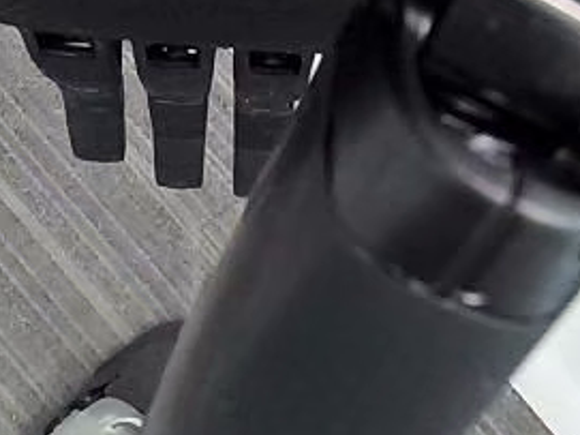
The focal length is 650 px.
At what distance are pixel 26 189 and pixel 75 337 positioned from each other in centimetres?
14.2

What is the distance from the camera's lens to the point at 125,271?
594 millimetres

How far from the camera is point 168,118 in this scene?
0.496ft

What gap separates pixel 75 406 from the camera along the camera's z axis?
559mm

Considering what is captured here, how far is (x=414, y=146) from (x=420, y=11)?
0.012 meters

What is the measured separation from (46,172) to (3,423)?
221mm

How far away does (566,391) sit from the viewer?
0.668 metres

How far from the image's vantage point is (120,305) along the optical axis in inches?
23.12

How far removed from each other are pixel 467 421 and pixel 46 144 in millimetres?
595

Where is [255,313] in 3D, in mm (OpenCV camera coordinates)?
(-4, 10, 66)

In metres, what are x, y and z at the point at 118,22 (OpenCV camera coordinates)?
(-0.021, -0.024, 0.078)

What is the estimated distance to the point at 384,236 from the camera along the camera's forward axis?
5.7 cm

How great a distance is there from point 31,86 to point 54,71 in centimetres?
54.1

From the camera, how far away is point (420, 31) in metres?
0.056

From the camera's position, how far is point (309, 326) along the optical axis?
0.208 ft

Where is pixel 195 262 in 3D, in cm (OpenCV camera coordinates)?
(-9.0, 4.2, 61.0)

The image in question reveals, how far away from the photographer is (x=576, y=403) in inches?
26.21
